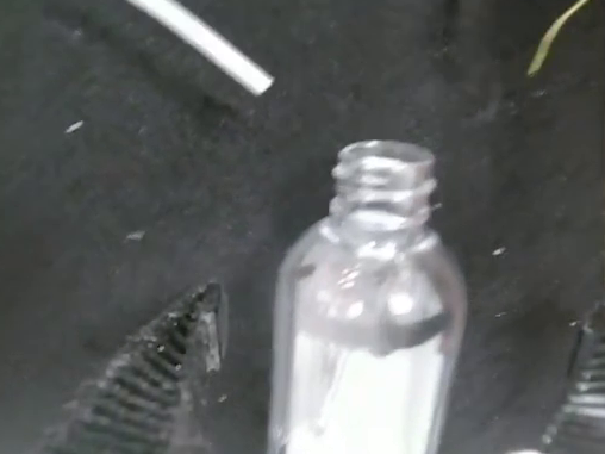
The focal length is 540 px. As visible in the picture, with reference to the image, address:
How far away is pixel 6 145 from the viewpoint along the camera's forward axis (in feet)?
0.394

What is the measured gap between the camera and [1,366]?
0.458 feet

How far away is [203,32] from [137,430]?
3.20 inches

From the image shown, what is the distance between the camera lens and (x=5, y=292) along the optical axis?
13.2 centimetres

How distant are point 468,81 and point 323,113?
0.115 feet

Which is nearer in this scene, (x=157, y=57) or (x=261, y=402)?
(x=157, y=57)

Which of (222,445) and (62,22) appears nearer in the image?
(62,22)

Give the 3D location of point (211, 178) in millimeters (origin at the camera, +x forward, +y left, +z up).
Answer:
(129, 22, 12)

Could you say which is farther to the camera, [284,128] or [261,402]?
[261,402]

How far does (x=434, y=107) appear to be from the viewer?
130 millimetres

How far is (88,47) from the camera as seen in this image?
0.378 feet

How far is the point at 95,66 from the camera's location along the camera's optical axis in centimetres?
11.7

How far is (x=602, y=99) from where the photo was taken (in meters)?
0.135

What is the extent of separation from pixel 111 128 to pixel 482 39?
87mm

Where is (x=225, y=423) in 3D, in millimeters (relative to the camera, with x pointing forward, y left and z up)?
(156, 22, -57)

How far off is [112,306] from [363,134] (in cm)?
7.7

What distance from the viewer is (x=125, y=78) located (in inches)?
4.66
